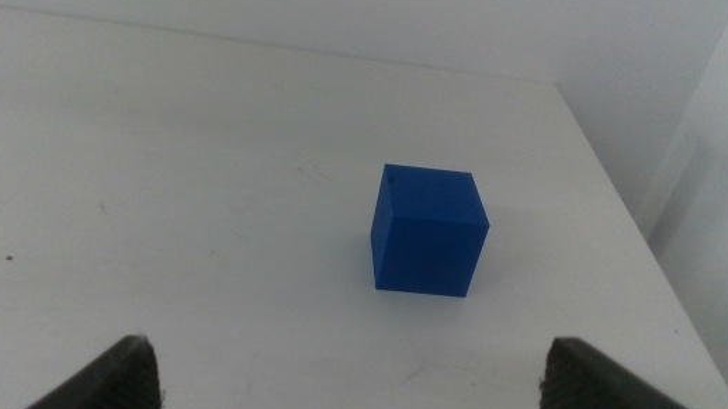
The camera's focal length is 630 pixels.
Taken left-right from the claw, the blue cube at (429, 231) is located 5 centimeters right.
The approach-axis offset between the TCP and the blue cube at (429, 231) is 21 centimeters.
